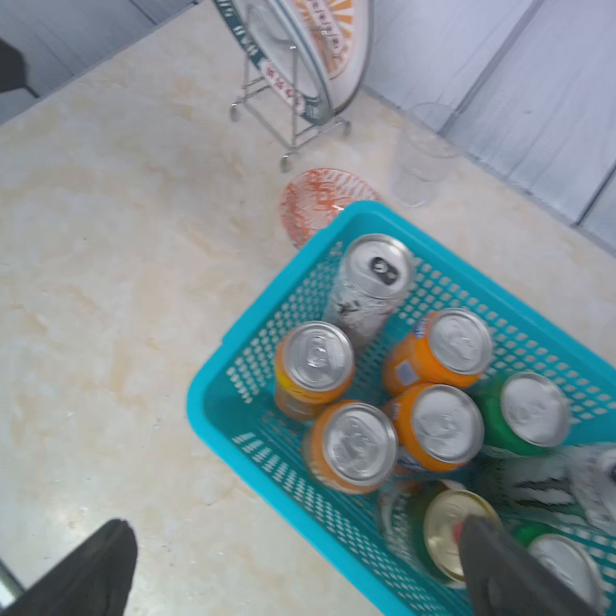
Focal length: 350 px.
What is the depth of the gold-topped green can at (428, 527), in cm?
24.8
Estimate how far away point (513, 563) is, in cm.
7.4
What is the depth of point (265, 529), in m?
0.328
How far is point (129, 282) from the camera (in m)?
0.404
